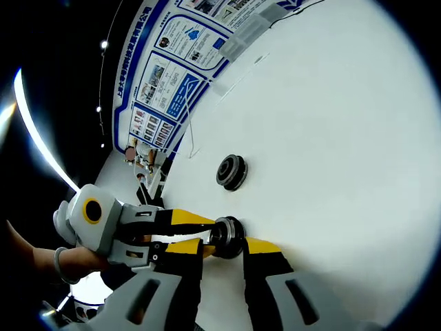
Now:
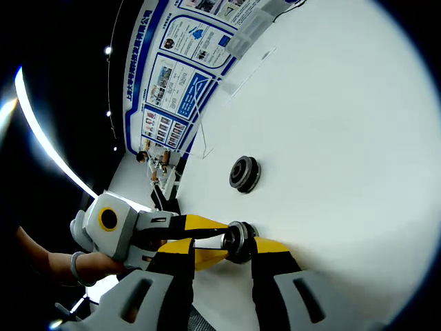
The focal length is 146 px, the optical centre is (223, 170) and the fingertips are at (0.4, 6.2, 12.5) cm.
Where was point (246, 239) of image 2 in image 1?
[234, 236]
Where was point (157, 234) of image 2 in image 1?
[142, 229]
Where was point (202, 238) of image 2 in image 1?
[189, 233]
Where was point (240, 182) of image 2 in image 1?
[226, 179]
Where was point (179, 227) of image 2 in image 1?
[165, 222]
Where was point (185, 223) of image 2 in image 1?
[171, 218]
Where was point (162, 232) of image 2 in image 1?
[147, 226]
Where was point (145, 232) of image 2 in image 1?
[129, 226]
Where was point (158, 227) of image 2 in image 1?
[143, 221]
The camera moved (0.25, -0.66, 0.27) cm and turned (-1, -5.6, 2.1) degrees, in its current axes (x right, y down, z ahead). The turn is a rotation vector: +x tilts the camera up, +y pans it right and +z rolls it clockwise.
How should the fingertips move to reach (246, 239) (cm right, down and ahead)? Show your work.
In image 1: (234, 236)
Lens distortion: small
Corrected for the turn = (234, 236) rotated by (1, 5.6, -2.1) degrees = (251, 233)
Shift in y = 233 - 239 = -6 px, too small to triangulate
Estimated depth: about 11.8 cm
Right of the camera: about 2.1 cm
Down from the camera: about 6.1 cm
Offset = (right, down, depth) - fingertips = (2.1, 6.1, 11.8) - (0.4, 6.2, 12.5) = (1.7, -0.1, -0.7) cm
Would the fingertips close on that exact spot? yes
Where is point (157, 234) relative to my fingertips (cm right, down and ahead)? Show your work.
In image 1: (142, 229)
Lens distortion: too large to triangulate
Estimated depth: about 15.5 cm
Right of the camera: about -8.1 cm
Down from the camera: about 7.9 cm
Offset = (right, down, depth) - fingertips = (-8.1, 7.9, 15.5) - (0.4, 6.2, 12.5) = (-8.5, 1.7, 3.0) cm
Would the fingertips close on that exact spot? no
